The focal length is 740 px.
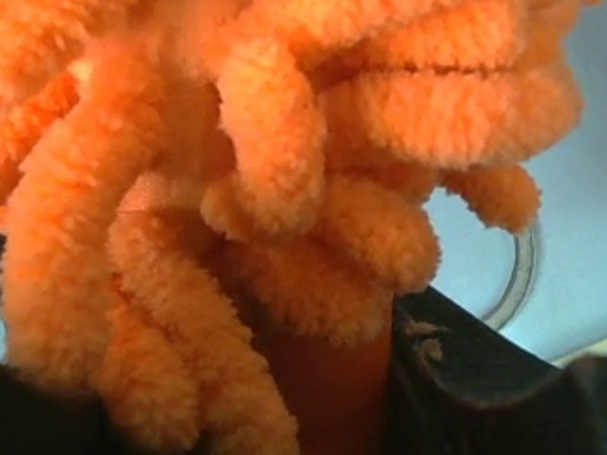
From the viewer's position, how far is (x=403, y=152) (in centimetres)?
7.1

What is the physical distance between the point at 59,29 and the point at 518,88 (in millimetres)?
42

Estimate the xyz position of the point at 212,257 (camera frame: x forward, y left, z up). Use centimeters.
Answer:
(7.7, 0.9, -0.3)

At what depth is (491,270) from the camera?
0.34 metres

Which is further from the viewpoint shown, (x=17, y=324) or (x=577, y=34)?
(x=577, y=34)

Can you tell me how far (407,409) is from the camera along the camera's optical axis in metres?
0.07

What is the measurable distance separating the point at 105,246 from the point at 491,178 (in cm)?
4.5

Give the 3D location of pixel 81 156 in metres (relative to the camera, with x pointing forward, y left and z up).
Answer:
(0.066, 0.020, 0.006)

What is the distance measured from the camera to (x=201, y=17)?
68 millimetres

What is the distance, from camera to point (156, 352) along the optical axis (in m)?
0.07

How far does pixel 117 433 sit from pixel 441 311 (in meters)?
0.05

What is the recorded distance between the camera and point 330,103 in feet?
0.23

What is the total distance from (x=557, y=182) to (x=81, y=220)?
1.000ft

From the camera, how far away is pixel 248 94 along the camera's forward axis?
0.07 m

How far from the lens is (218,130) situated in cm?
7.1

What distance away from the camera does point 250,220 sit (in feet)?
0.23

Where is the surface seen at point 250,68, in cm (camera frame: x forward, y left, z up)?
(6.6, 0.5, 1.4)

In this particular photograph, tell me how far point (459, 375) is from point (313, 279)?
0.02 metres

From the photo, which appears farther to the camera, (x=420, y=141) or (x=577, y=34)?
(x=577, y=34)

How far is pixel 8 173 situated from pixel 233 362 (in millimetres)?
28

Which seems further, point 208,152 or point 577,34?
point 577,34
